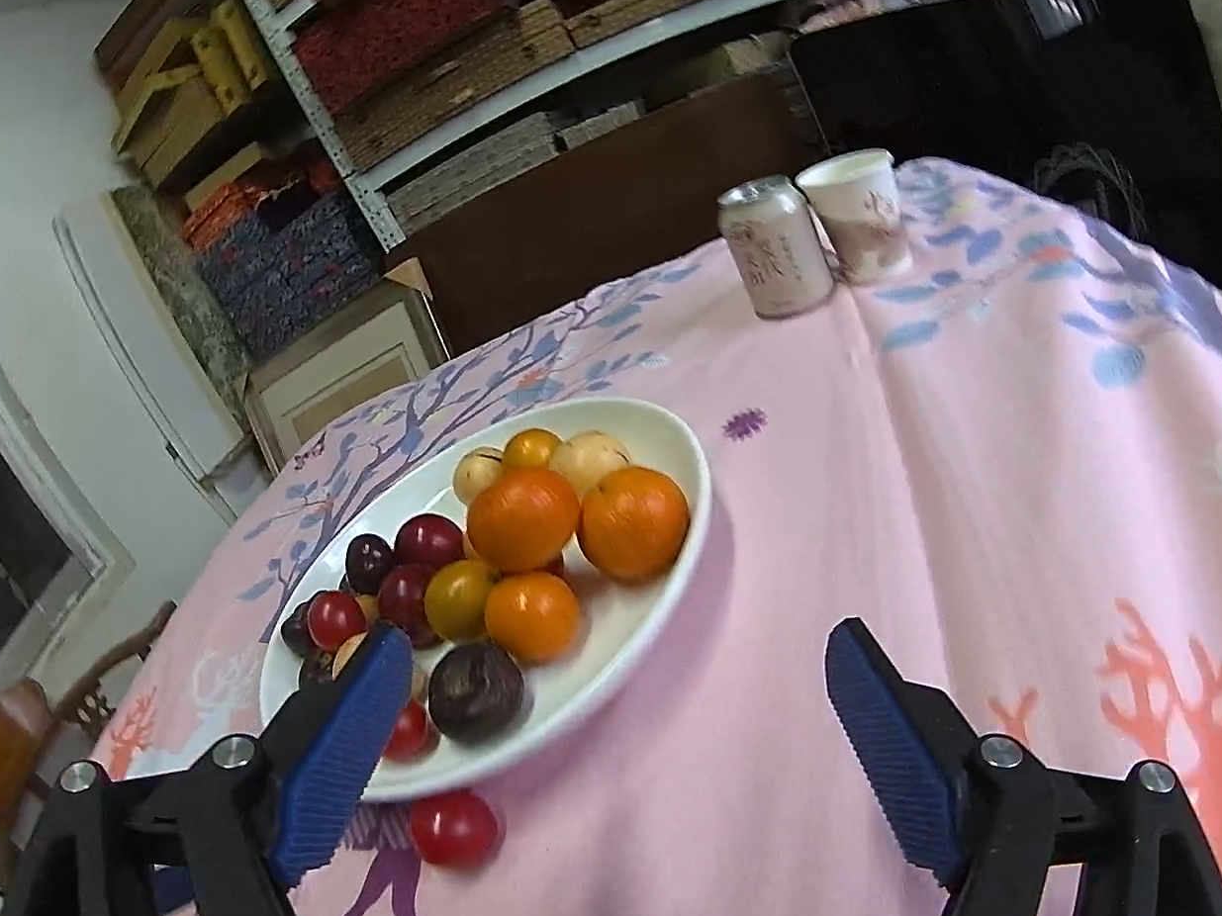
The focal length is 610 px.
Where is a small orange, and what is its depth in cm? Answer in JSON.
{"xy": [531, 613], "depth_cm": 22.8}
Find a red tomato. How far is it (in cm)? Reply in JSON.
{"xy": [455, 828], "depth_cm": 17.5}
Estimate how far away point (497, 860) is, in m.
0.179
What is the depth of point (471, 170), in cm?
115.0
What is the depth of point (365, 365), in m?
1.288
